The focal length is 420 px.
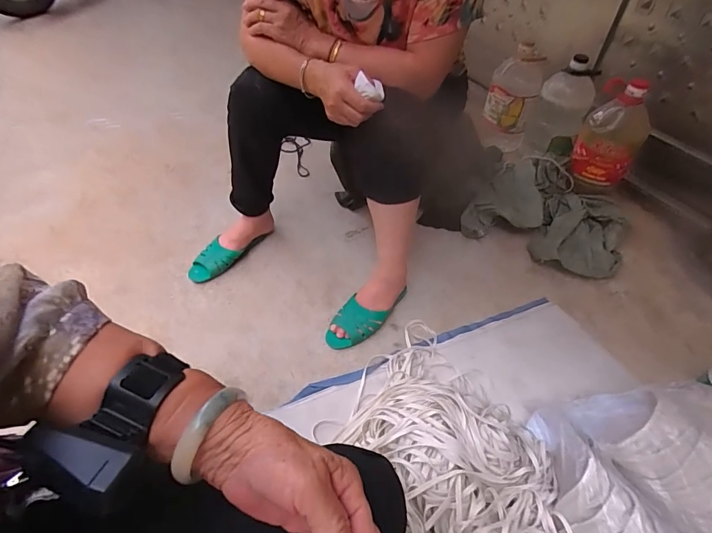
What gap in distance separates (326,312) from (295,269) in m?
0.173

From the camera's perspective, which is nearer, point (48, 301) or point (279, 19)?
point (48, 301)

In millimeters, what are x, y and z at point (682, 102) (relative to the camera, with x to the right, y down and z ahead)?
(916, -460, 1172)

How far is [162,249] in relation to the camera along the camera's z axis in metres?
1.130

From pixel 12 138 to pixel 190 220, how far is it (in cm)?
92.9

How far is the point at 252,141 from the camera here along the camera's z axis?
3.065 feet

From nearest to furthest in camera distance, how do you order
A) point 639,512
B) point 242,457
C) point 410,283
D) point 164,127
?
1. point 242,457
2. point 639,512
3. point 410,283
4. point 164,127

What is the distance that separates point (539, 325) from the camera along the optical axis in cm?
97.0

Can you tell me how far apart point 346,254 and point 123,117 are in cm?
117.4

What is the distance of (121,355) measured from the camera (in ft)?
0.925

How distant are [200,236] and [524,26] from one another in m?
1.436

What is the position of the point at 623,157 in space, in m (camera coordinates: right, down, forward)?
(0.731, -0.297, 1.144)

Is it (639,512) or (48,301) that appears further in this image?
(639,512)

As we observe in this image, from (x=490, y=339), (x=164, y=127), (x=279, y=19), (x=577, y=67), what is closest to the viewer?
(x=279, y=19)

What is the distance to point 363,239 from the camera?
115.9cm

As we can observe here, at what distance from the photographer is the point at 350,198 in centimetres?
123.2

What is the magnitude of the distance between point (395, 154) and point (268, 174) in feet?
1.114

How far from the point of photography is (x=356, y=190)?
1209 mm

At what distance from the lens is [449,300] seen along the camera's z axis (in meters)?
1.019

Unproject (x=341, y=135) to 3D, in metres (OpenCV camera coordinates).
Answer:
(-0.036, -0.321, 1.028)

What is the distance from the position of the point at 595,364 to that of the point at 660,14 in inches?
40.38

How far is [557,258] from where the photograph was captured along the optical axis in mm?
1061

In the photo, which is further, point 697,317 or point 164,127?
point 164,127
